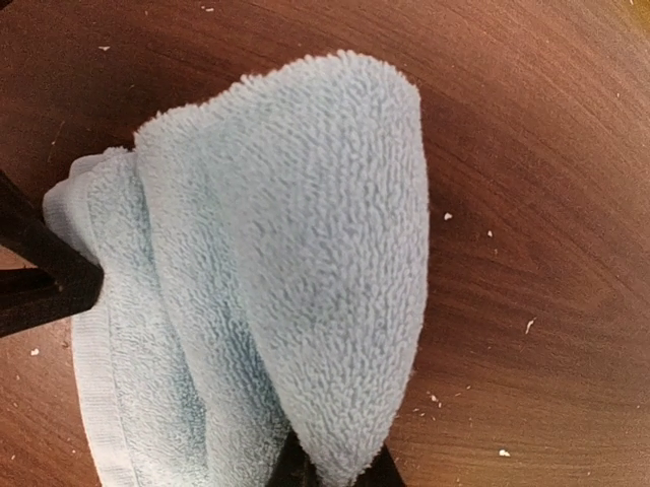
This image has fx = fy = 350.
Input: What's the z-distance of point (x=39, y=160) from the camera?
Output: 4.1 in
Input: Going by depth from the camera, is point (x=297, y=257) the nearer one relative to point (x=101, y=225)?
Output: yes
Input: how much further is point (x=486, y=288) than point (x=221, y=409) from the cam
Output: 1.9 in
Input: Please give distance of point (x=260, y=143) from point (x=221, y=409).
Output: 2.7 in
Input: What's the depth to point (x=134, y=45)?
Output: 4.3 in
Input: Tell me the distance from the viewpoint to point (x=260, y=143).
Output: 2.6 in
